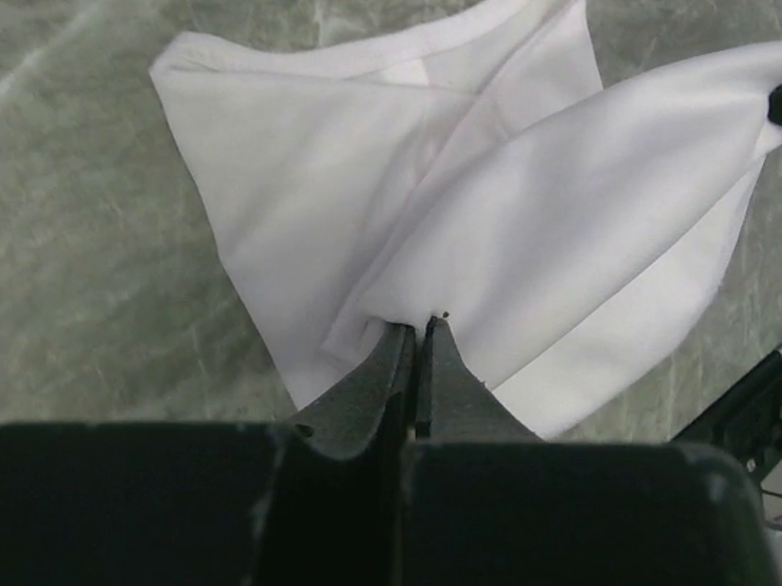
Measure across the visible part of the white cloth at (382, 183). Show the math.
Real size ≈ 22.5 cm
Edges: (185, 159), (740, 227)
Apparent size = √((740 − 185)² + (227 − 159)²) = 559 px
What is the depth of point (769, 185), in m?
0.466
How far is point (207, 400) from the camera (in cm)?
20.9
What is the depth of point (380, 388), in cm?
9.4
